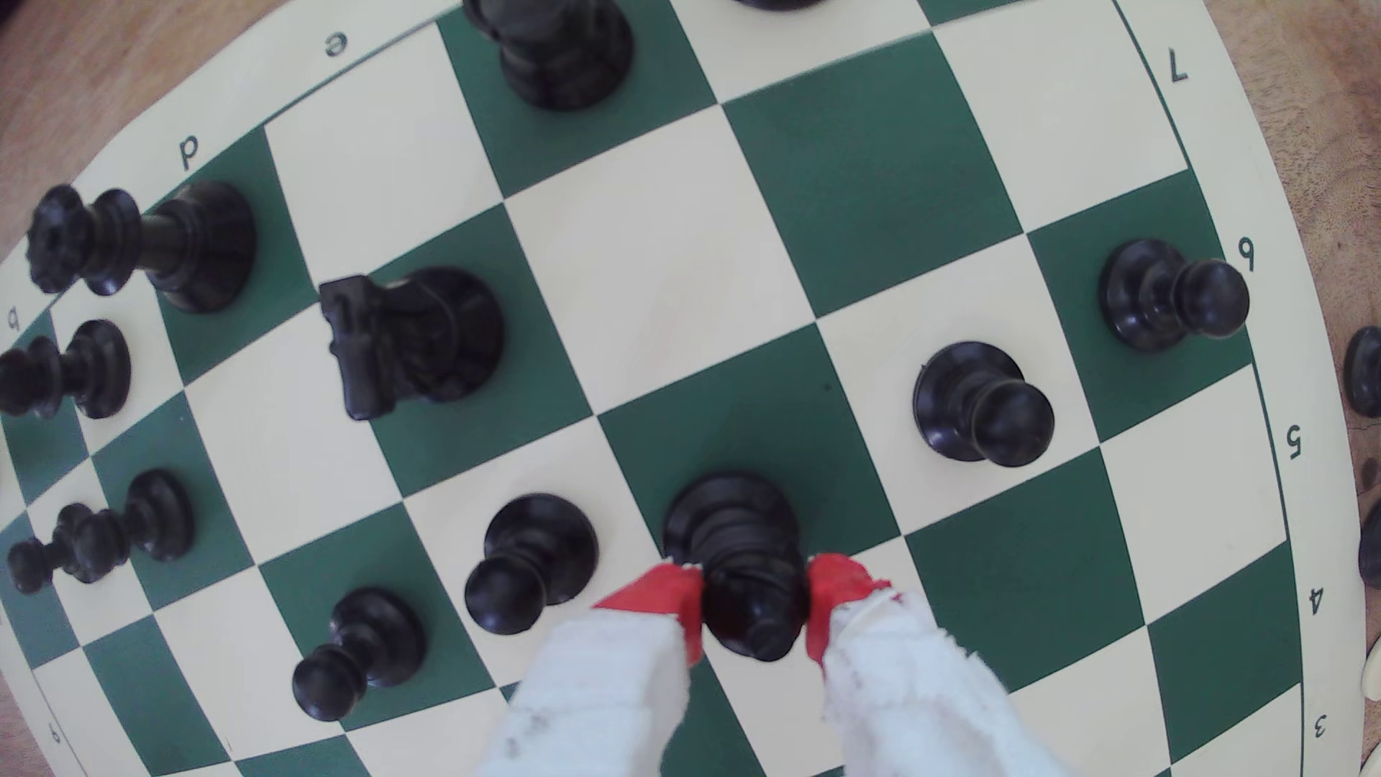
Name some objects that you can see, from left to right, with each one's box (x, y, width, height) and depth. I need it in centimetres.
green and white chessboard: [0, 0, 1363, 777], 13.2 cm
black chess pawn: [0, 319, 132, 100], 12.8 cm
black chess pawn: [7, 504, 94, 90], 11.7 cm
black chess pawn: [27, 182, 230, 131], 12.1 cm
black chess pawn: [73, 469, 120, 109], 13.2 cm
black chess pawn: [291, 588, 136, 134], 13.3 cm
black chess pawn: [319, 266, 185, 154], 11.7 cm
black chess pawn: [464, 494, 135, 141], 12.5 cm
black chess pawn: [662, 473, 147, 189], 11.9 cm
black chess pawn: [913, 342, 141, 125], 12.6 cm
black chess pawn: [1099, 239, 150, 113], 12.2 cm

